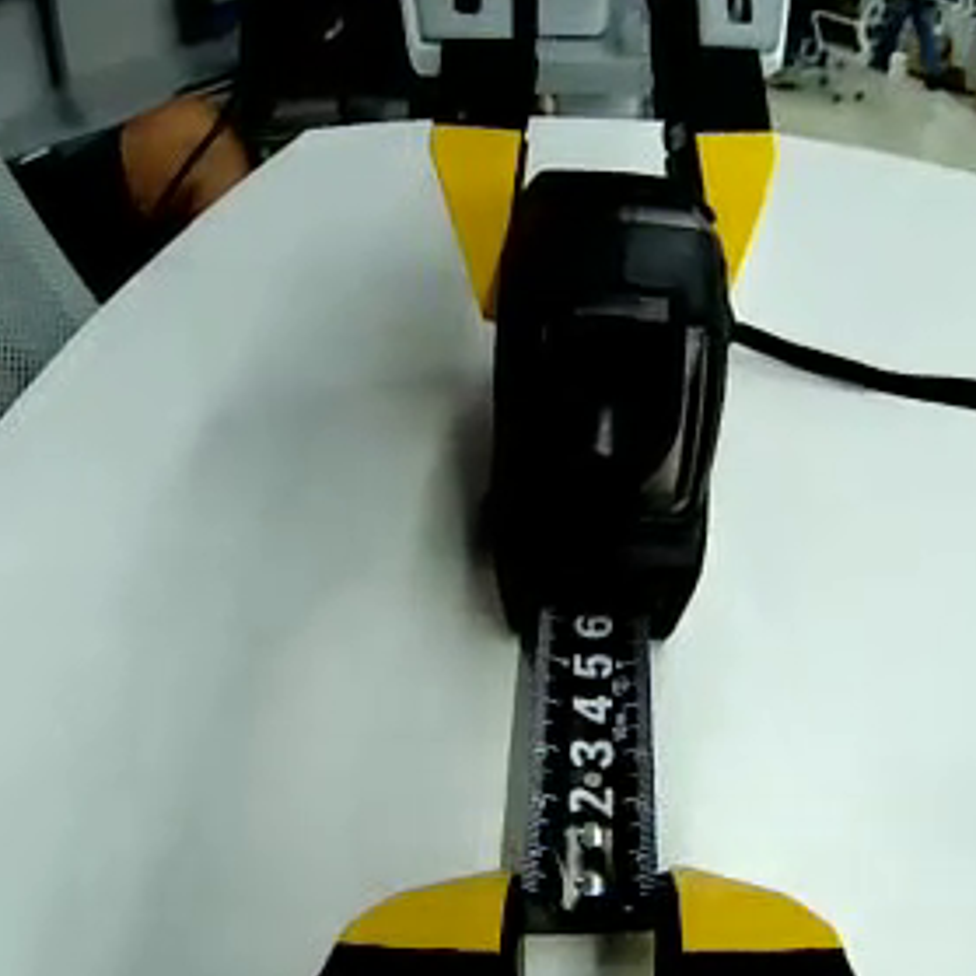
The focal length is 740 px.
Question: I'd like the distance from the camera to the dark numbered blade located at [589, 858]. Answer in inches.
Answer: 4.6 inches

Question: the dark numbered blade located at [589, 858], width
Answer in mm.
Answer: 22 millimeters

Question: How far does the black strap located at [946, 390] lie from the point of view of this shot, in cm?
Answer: 24.6 centimeters

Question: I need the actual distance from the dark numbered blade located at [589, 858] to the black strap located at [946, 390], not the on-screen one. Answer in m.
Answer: 0.210 meters

